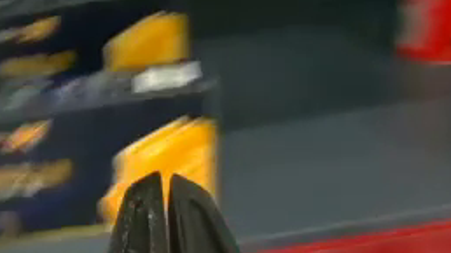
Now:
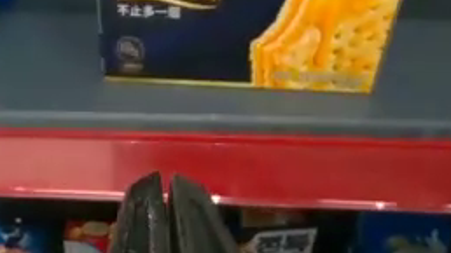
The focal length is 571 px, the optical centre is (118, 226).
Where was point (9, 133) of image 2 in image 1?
out of view
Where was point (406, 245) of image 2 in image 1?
out of view
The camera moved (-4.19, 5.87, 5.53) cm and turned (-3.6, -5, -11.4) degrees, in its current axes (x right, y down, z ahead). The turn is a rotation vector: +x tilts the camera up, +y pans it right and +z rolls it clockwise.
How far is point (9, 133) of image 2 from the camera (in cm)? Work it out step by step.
Same point in image 1: out of view, so can't triangulate
Depth ≈ 30.2 cm
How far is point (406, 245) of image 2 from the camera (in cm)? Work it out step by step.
Same point in image 1: out of view, so can't triangulate
Depth ≈ 63.2 cm
